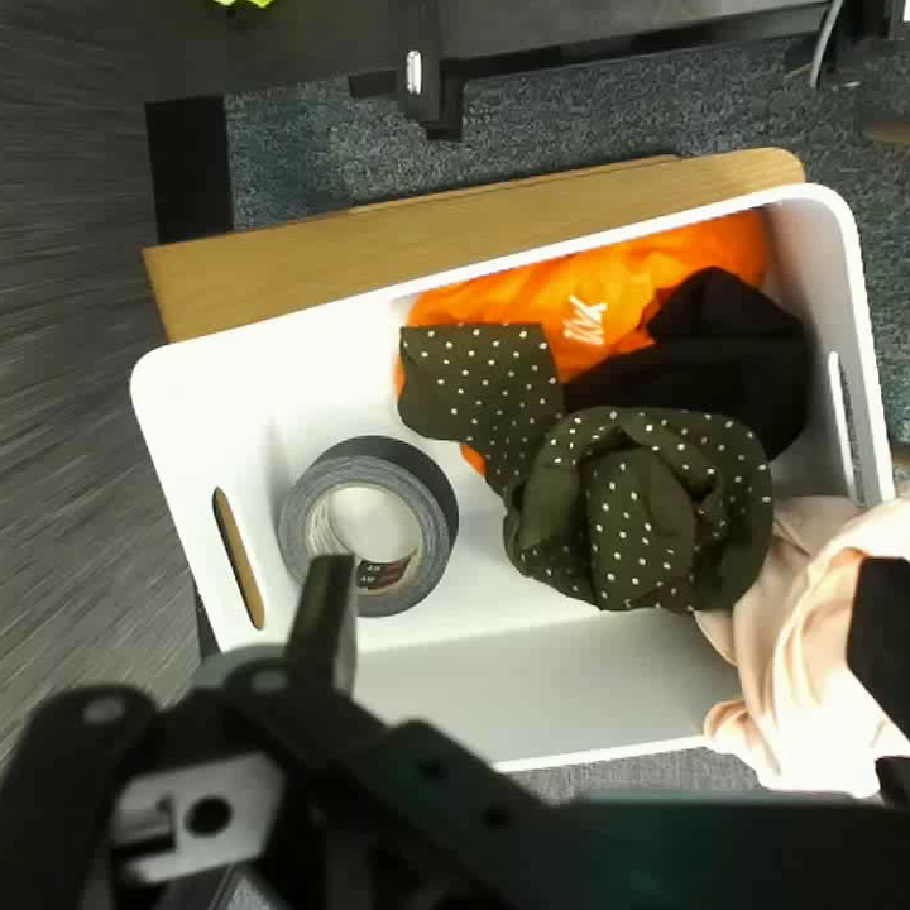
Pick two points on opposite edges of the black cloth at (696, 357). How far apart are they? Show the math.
Physical size: about 8.3 cm
Opposite edges: (684, 409), (719, 268)
Size in pixels = sqrt((719 - 684)^2 + (409 - 268)^2) = 145 px
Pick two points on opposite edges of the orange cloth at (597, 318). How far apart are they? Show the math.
Physical size: about 6.7 cm
Opposite edges: (581, 252), (607, 355)
Size in pixels = sqrt((607 - 581)^2 + (355 - 252)^2) = 106 px
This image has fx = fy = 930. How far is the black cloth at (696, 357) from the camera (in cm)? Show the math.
Depth = focal length * physical size / size in pixels = 930 * 8.3 / 145 = 53.2 cm
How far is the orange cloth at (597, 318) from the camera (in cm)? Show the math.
Depth = focal length * physical size / size in pixels = 930 * 6.7 / 106 = 58.8 cm
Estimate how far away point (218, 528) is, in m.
0.561
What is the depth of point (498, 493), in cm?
63.2
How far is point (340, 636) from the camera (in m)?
0.131
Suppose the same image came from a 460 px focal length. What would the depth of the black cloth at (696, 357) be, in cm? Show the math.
Depth = focal length * physical size / size in pixels = 460 * 8.3 / 145 = 26.3 cm
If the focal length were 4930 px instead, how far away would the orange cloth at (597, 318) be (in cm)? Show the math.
Depth = focal length * physical size / size in pixels = 4930 * 6.7 / 106 = 311.6 cm
